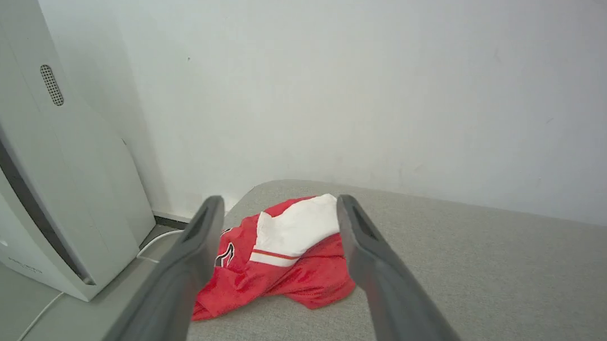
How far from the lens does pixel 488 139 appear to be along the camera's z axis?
576mm

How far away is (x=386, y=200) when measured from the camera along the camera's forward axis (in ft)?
1.64

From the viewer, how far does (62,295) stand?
0.78m

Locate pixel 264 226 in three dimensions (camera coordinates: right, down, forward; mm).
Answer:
(-47, 69, 338)

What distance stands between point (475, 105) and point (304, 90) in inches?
13.91

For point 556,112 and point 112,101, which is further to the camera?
point 112,101

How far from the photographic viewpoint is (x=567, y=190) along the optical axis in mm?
569

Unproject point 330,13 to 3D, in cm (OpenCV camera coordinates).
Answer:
(5.3, -31.2, 56.0)

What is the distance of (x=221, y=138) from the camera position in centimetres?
78.2

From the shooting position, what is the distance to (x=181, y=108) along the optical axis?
0.78 meters

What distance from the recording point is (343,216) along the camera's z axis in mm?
98

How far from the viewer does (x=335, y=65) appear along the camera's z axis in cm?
60.2

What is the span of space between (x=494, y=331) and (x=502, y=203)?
0.45m

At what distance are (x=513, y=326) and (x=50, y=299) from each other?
1.12 m

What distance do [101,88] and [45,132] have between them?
31.6 centimetres

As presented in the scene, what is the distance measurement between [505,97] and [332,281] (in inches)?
19.45

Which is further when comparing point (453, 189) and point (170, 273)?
point (453, 189)

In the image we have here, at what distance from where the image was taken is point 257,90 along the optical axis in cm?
68.2

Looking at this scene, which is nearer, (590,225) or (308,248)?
(308,248)

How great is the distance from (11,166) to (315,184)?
0.66 meters

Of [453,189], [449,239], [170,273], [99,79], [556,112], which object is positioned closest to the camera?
[170,273]

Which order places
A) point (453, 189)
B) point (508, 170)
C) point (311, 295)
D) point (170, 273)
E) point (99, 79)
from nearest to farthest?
1. point (170, 273)
2. point (311, 295)
3. point (508, 170)
4. point (453, 189)
5. point (99, 79)

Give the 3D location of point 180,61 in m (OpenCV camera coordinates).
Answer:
(-0.318, -0.284, 0.710)
